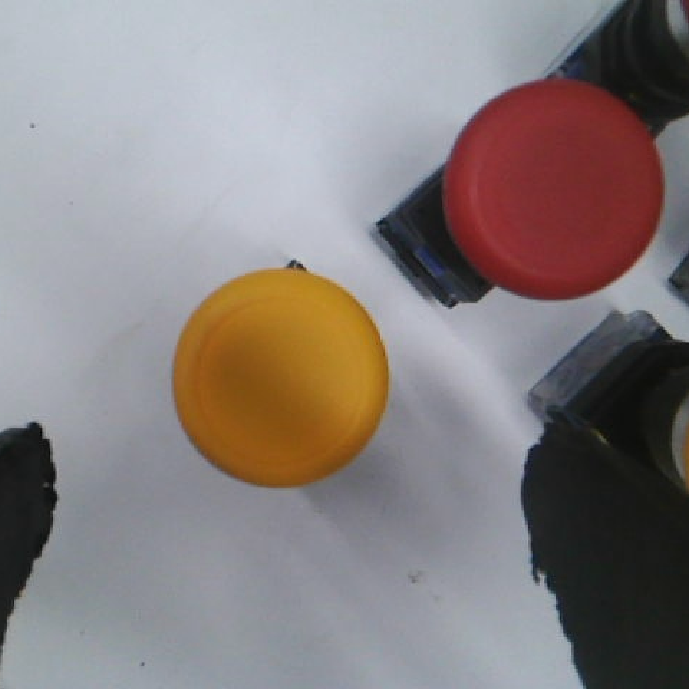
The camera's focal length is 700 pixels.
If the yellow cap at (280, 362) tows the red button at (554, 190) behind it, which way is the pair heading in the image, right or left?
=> Left.
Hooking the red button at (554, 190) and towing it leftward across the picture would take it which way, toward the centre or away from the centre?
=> Toward the centre.
